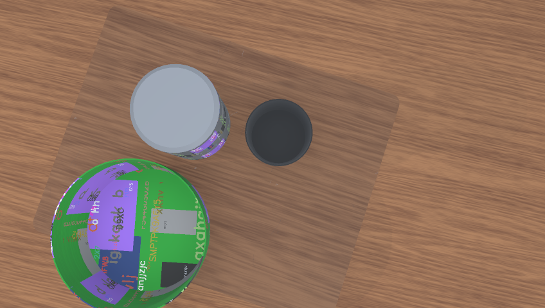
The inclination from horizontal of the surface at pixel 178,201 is 0°.
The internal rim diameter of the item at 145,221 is 13.5 centimetres.
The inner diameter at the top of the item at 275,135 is 6.2 centimetres.
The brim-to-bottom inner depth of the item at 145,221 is 6.6 centimetres.
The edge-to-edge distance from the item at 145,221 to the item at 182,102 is 1.2 centimetres.
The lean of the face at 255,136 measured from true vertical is 89°.
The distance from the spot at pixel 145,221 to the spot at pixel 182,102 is 15.8 centimetres.
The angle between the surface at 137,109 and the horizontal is 0°.
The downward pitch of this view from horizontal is 86°.
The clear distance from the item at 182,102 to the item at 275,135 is 1.8 centimetres.
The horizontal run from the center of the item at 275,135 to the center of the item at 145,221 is 16.3 centimetres.
